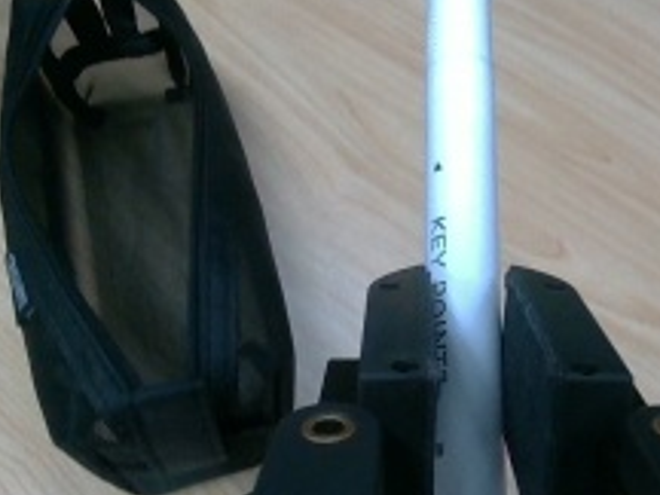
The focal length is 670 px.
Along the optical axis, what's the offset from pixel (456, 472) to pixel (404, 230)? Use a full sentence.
The distance from the camera to pixel (404, 230) minus the distance to pixel (456, 472) comes out to 0.194 m.
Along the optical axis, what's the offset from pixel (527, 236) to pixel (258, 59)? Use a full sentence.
The distance from the camera to pixel (258, 59) minus the distance to pixel (527, 236) comes out to 0.077 m.
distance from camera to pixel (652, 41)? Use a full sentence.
The distance from the camera to pixel (652, 41) is 0.363 m.
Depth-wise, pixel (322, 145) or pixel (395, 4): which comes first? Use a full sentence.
Of pixel (322, 145) and pixel (395, 4), the camera is closer to pixel (322, 145).
